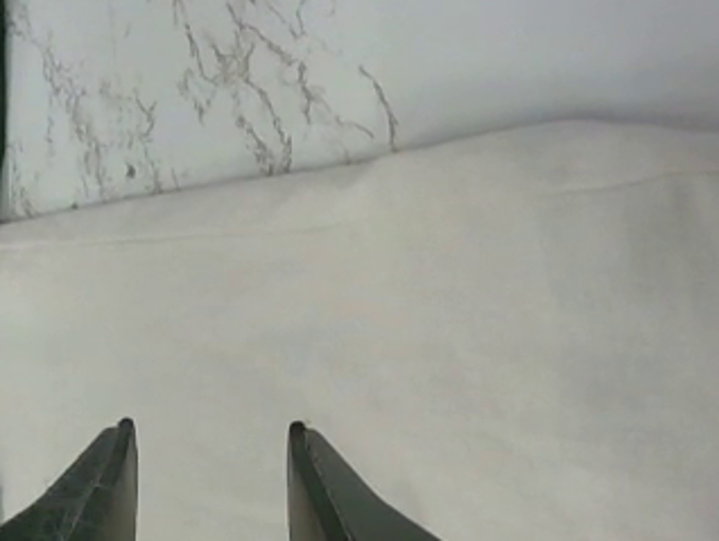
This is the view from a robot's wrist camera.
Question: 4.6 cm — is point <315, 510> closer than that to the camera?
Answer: No.

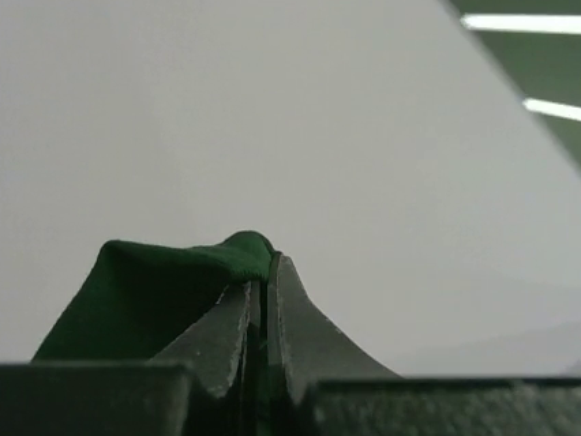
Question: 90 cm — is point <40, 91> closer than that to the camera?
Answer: Yes.

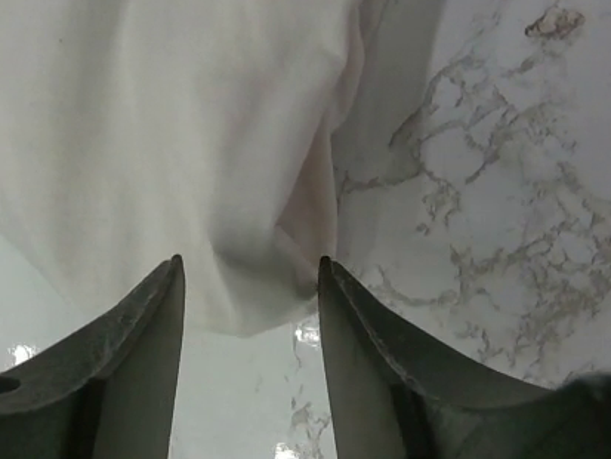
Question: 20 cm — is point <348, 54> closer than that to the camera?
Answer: Yes.

